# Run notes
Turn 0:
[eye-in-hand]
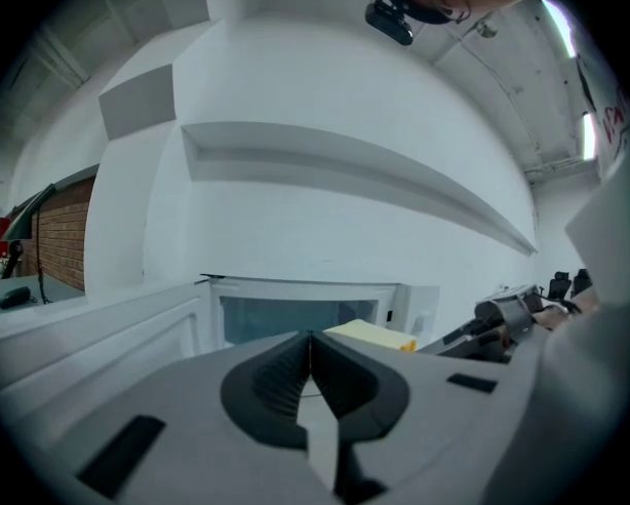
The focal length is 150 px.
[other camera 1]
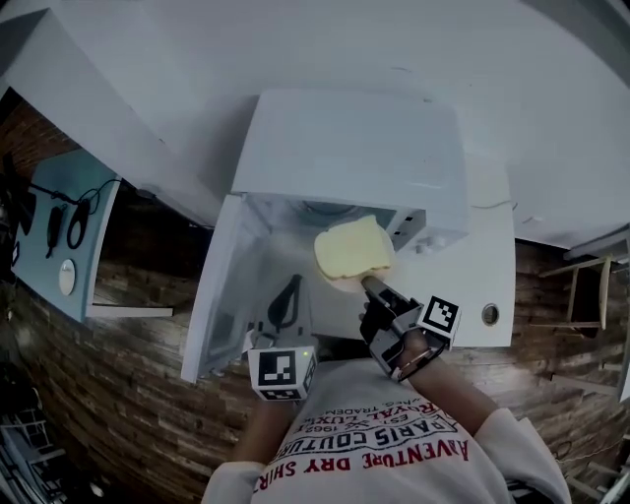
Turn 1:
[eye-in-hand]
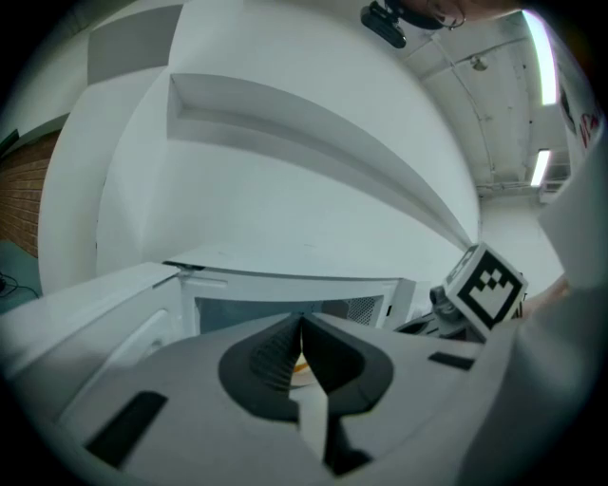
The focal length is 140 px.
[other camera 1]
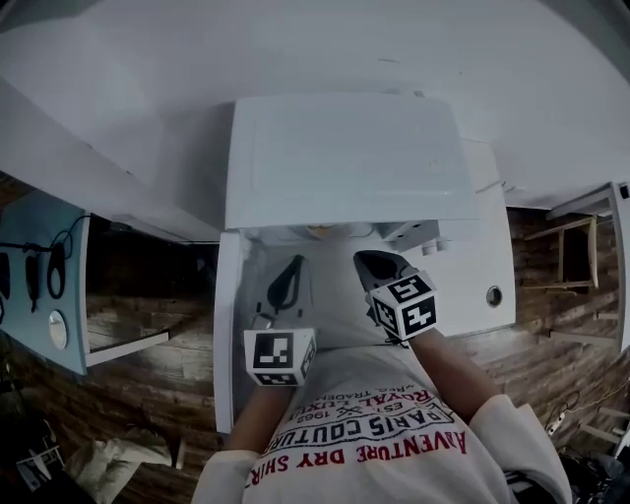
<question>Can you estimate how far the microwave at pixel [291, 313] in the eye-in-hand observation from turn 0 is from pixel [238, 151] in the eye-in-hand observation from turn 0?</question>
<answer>about 66.8 centimeters</answer>
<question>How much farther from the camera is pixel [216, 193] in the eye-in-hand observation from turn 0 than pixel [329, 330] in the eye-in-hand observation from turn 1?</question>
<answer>44.1 centimeters</answer>
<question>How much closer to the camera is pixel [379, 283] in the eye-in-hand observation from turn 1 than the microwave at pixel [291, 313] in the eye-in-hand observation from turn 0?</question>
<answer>27.0 centimeters</answer>
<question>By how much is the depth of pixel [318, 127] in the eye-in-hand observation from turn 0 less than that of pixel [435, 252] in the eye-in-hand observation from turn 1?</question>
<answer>61.6 centimeters</answer>
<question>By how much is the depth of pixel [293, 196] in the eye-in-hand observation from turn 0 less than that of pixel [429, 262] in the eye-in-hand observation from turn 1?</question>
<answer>43.2 centimeters</answer>
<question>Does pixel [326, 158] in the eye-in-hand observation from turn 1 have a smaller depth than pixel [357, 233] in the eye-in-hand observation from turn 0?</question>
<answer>yes</answer>
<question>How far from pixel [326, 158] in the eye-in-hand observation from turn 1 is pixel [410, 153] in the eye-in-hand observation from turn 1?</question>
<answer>about 43.8 centimeters</answer>
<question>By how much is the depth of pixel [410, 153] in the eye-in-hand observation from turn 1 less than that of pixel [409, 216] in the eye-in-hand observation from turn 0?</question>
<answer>16.9 centimeters</answer>
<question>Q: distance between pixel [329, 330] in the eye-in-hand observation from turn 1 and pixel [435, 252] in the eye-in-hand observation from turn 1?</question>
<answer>about 156.2 centimeters</answer>
